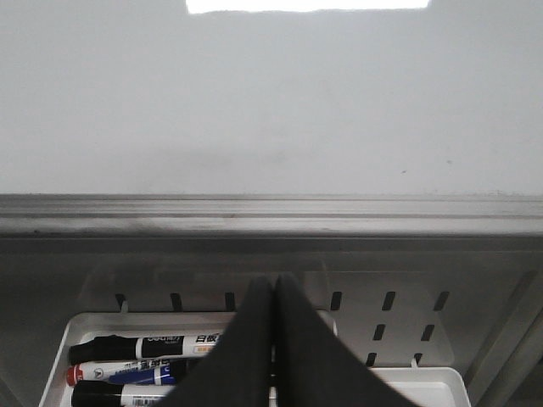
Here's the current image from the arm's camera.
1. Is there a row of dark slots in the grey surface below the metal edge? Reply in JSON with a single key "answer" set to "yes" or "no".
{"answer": "yes"}
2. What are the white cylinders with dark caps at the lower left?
Marker pens
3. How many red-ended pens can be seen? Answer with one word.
One
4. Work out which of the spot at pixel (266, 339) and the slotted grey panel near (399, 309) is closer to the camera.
spot at pixel (266, 339)
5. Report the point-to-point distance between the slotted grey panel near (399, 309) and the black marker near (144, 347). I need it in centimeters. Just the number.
18.8
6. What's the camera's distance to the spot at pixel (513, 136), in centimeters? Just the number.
20.2
